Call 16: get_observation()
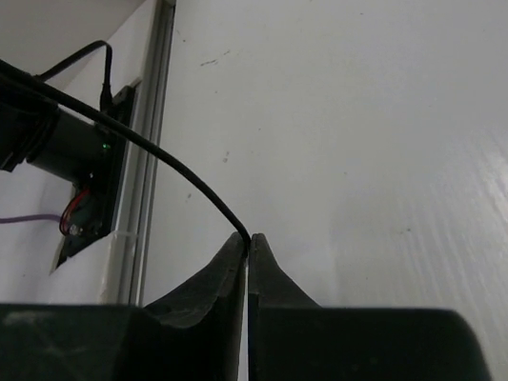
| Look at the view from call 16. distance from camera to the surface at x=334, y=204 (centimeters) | 18.4 |
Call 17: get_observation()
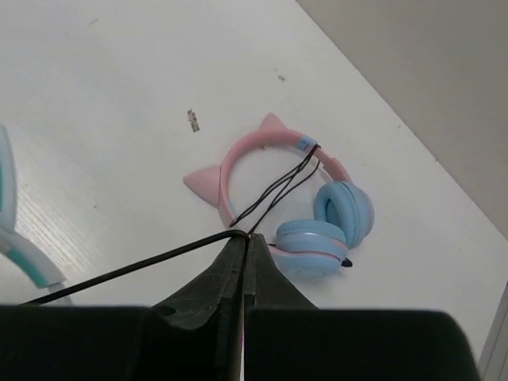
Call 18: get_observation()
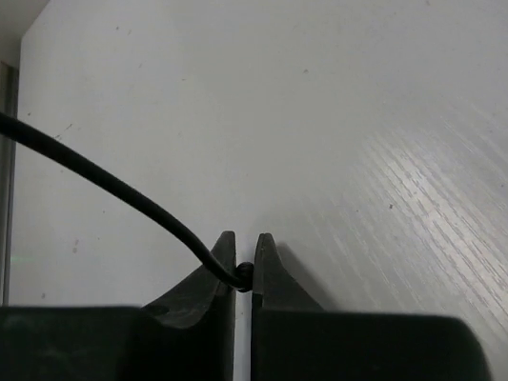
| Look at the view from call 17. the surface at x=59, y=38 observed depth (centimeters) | 45.0 |
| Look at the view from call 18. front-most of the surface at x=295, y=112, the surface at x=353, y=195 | surface at x=353, y=195 |
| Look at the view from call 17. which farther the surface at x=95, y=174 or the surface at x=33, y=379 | surface at x=95, y=174 |
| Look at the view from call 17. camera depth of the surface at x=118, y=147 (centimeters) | 43.8 |
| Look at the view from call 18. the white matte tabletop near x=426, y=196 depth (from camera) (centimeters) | 12.1 |
